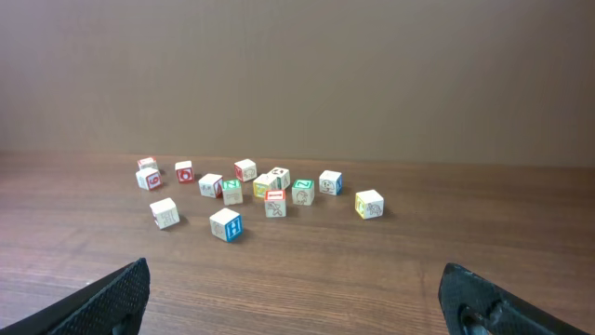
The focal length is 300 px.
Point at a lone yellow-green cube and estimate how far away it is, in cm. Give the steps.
Pixel: (369, 204)
Opposite edges: (356, 206), (384, 202)
Size in pixels = √((384 − 356)² + (206 − 202)²) = 28 px
True size ≈ 4.1 cm
Distance = focal length × true size / size in pixels = 300 × 4.1 / 28 = 43.9 cm
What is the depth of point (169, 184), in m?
0.571
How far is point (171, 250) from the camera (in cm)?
39.4
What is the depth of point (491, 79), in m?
0.517
